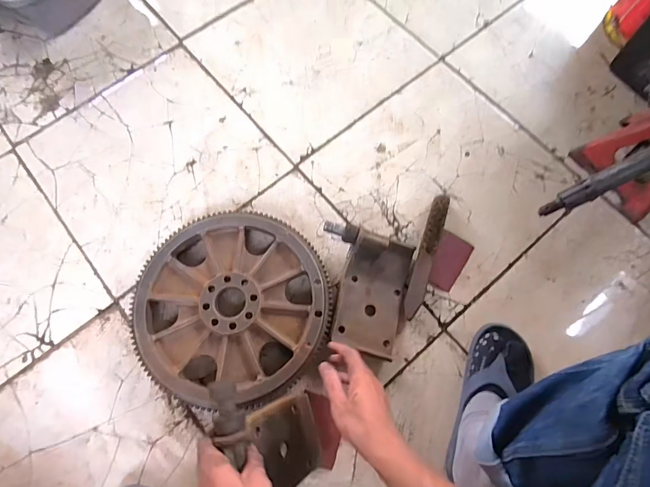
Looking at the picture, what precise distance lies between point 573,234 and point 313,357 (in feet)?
1.697

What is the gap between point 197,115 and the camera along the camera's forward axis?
0.771 metres

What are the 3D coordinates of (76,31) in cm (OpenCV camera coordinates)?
(-54.2, -46.3, 82.3)

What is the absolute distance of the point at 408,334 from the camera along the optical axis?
643mm

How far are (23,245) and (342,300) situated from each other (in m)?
0.593

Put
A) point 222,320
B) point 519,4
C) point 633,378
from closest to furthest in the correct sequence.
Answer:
point 633,378 → point 222,320 → point 519,4

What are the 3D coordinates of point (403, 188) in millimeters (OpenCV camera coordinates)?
(150, -105, 722)

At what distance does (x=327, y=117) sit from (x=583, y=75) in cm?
54.0

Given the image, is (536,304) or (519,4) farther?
(519,4)

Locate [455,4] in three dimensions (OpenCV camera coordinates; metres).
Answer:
(0.290, -0.532, 0.841)

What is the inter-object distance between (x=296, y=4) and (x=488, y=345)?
812 mm

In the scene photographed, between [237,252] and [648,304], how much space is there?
72.1 cm

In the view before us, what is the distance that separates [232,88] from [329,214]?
342 millimetres

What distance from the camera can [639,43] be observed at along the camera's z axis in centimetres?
72.2

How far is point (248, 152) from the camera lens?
2.449ft

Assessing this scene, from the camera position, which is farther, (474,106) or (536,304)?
(474,106)

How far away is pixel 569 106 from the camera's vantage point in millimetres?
775

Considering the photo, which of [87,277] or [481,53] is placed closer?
[87,277]

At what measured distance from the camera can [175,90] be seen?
0.789 meters

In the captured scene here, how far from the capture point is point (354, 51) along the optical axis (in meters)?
0.808

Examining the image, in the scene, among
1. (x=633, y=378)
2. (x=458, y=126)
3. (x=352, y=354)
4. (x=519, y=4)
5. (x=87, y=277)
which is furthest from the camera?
(x=519, y=4)

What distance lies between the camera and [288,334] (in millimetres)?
605

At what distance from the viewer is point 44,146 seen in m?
0.757
